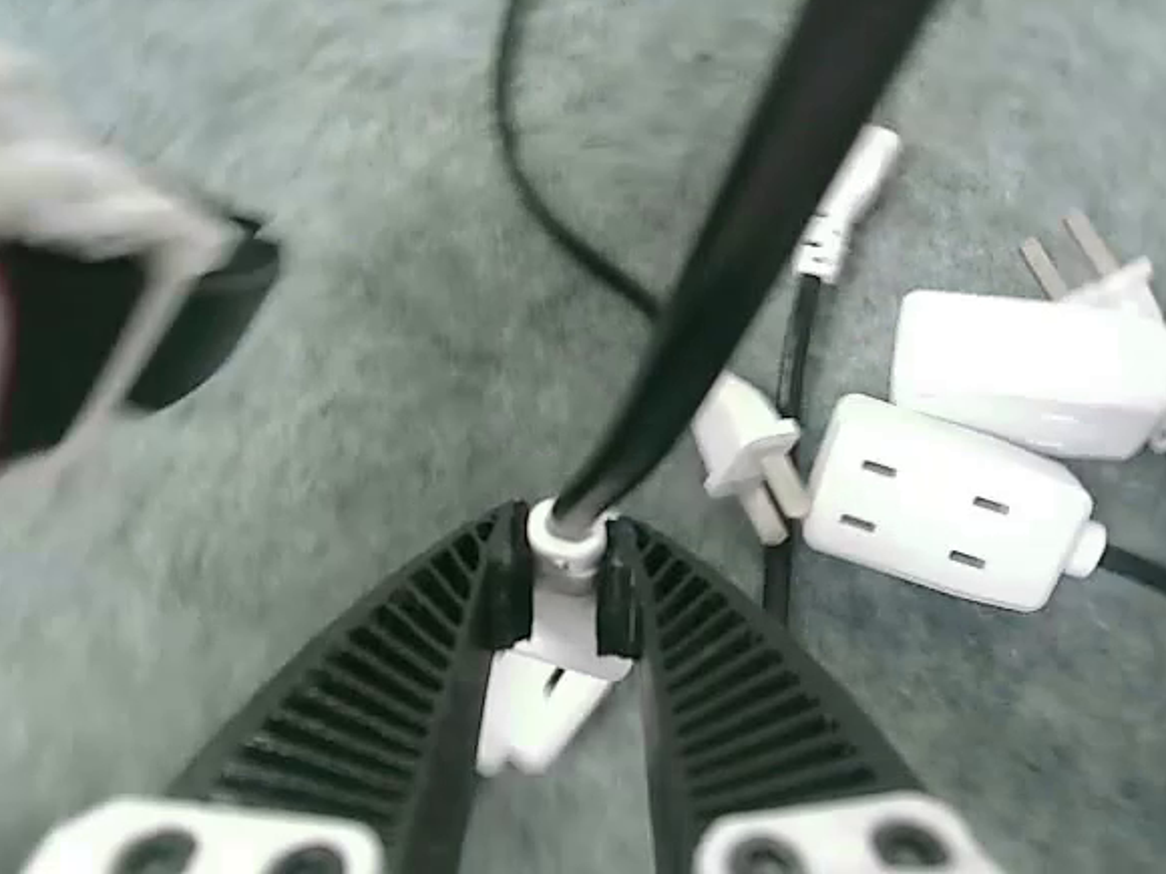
The white outlet: how wide, in centimeters? -> 3.3
Quick one: depth of the white pronged block, in centimeters? -> 18.1
The white outlet — how long is it, in centimeters? -> 5.7
